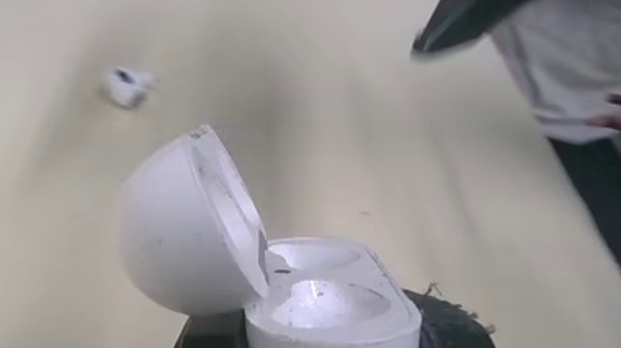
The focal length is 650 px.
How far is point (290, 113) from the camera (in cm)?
33.8
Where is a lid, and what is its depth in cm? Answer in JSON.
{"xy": [192, 224], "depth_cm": 7.5}
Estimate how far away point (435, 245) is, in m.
0.296
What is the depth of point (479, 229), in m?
0.319
